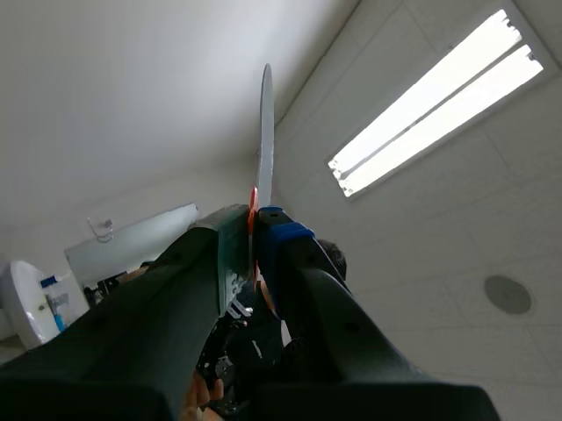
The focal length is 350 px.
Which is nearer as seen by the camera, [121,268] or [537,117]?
[537,117]

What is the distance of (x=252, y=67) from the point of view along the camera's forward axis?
64.51 inches

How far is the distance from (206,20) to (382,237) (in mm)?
1338

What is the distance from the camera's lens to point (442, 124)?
53.33 inches

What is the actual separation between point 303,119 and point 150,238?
1.36 metres

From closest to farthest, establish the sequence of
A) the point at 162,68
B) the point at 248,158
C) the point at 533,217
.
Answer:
the point at 533,217 → the point at 162,68 → the point at 248,158

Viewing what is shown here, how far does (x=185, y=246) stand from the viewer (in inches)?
3.56

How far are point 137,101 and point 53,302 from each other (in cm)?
137.1

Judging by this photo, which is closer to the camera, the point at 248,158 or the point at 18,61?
the point at 18,61

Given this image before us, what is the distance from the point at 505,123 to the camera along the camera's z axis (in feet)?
3.82

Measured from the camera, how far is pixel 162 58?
1.31 meters

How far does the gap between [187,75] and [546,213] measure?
1.47m

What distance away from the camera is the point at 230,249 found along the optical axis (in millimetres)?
106

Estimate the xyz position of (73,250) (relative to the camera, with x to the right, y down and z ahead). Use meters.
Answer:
(-1.384, 0.271, 2.207)

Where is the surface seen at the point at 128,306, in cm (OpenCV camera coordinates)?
(-3.1, 1.9, 6.7)

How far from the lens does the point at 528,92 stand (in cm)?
107.7

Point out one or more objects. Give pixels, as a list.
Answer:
- thin white plastic paddle (266, 122)

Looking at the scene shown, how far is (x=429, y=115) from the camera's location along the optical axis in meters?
1.39
